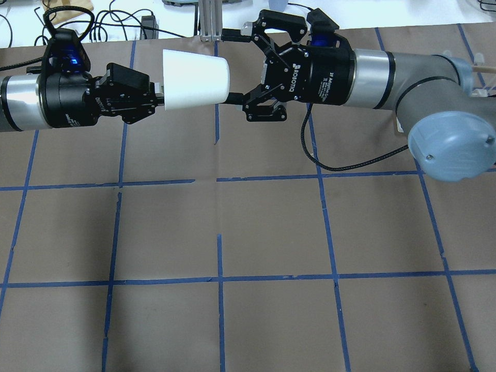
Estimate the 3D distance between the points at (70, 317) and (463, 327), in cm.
80.6
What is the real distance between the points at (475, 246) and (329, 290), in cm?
33.9
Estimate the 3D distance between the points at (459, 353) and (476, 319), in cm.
8.1
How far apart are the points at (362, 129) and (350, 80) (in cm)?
50.0
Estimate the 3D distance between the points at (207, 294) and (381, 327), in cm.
35.9
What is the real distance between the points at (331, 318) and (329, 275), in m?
0.088
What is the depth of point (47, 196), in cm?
89.3
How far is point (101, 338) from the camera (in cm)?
74.7
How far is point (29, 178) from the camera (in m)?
0.912
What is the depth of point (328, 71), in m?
0.455
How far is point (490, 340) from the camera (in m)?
0.717
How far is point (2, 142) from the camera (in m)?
0.967
